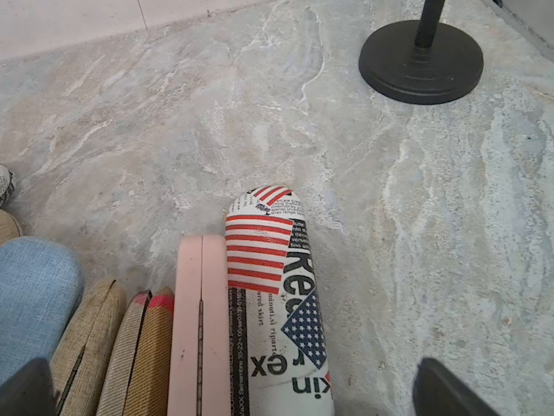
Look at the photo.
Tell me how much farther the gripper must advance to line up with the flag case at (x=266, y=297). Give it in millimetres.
114mm

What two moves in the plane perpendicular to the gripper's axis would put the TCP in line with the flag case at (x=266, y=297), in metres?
Right by 0.022m, down by 0.090m

